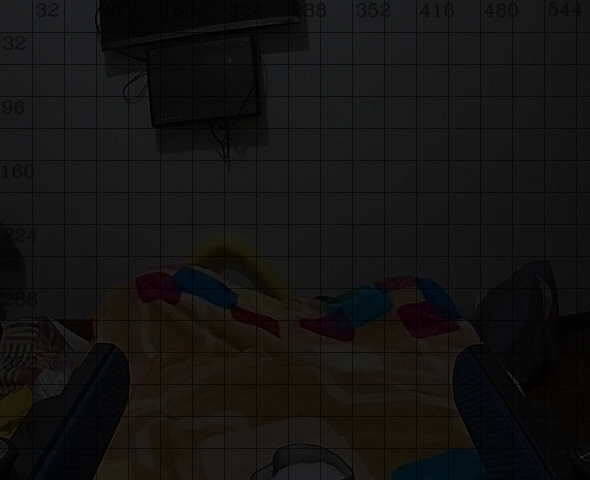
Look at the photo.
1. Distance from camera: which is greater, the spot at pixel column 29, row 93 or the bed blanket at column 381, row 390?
The spot at pixel column 29, row 93
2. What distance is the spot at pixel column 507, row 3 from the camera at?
Around 1.54 m
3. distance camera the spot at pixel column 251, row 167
Around 1.73 m
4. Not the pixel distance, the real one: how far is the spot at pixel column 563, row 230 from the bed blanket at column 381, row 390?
Around 1.49 m
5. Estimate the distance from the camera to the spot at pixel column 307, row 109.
Around 1.67 m
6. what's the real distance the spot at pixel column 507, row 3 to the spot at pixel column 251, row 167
Around 1.16 m
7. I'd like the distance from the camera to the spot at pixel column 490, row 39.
Around 1.58 m
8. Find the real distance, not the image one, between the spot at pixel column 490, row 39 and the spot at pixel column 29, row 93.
Around 1.81 m
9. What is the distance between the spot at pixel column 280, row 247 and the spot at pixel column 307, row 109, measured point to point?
Around 0.51 m
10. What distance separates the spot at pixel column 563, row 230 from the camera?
Around 1.74 m
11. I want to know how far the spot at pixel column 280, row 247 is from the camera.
Around 1.79 m
